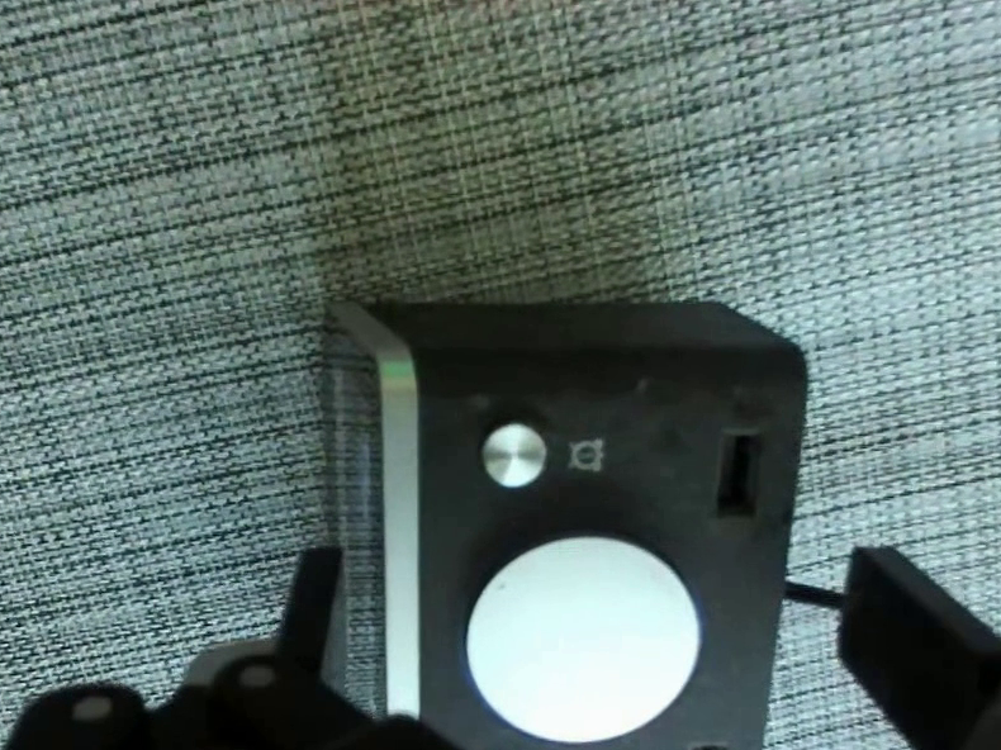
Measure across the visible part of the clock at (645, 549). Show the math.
True size ≈ 6.8 cm
Edge pixels: (384, 548), (787, 550)
Size in pixels = sqrt((787 - 384)^2 + (550 - 548)^2) = 403 px
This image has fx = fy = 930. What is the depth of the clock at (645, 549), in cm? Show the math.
Depth = focal length * true size / size in pixels = 930 * 6.8 / 403 = 15.7 cm
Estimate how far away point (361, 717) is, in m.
0.100
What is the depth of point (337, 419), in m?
0.195
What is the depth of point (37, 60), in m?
0.190
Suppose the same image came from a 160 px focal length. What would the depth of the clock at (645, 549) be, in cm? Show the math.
Depth = focal length * true size / size in pixels = 160 * 6.8 / 403 = 2.7 cm
